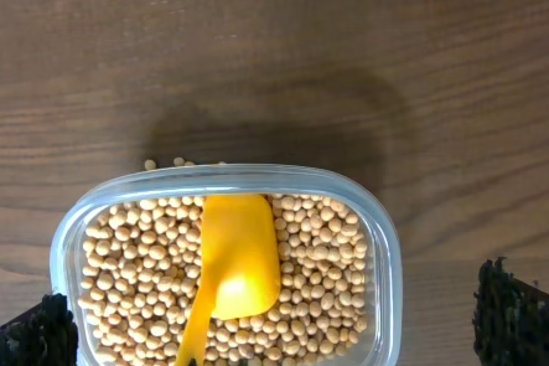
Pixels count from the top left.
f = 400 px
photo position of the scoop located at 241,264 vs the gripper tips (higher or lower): higher
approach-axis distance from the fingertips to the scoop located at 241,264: 0.076 meters
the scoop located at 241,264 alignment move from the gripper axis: left: 0.009 meters; down: 0.041 meters
